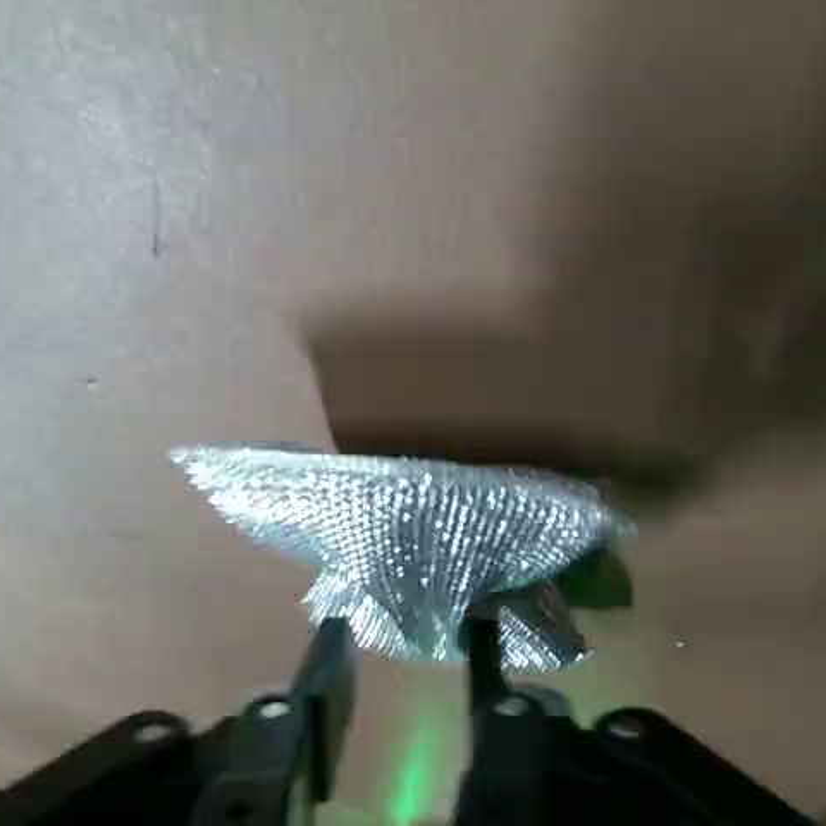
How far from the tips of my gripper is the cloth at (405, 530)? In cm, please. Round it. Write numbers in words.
four centimetres
